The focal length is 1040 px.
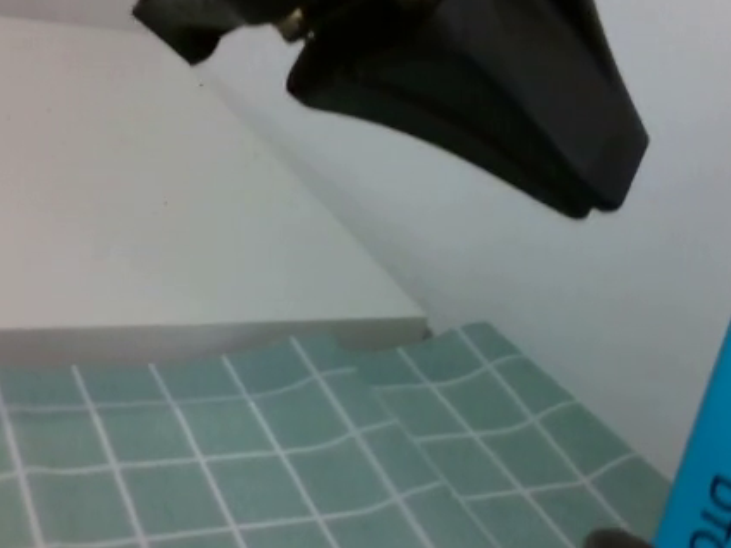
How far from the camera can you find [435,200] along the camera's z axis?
691mm

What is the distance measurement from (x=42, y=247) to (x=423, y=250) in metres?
0.246

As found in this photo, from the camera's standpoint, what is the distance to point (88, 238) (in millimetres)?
651

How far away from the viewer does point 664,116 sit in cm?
53.0

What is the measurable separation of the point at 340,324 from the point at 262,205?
15.7cm

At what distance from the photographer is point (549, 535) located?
0.498m

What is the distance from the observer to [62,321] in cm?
56.6

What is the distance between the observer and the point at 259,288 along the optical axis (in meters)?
0.645

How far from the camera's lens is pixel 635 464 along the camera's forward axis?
1.857 ft

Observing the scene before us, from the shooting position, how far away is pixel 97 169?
744 mm

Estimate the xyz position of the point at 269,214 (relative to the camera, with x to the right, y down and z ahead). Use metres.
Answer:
(-0.068, -0.042, 0.744)

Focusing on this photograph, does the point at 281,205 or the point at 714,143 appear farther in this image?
the point at 281,205

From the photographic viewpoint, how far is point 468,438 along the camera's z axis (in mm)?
556

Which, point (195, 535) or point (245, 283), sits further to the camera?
point (245, 283)

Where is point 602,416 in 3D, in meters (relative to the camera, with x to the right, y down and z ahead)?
(0.134, 0.081, 0.586)

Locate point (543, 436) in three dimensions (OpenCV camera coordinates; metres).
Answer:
(0.099, 0.090, 0.573)

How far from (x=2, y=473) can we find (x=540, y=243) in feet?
1.054

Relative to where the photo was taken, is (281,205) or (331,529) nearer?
(331,529)

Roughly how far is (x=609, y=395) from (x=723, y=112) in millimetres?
166

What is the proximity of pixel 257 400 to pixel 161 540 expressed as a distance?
4.64 inches

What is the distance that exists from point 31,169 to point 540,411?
0.382m
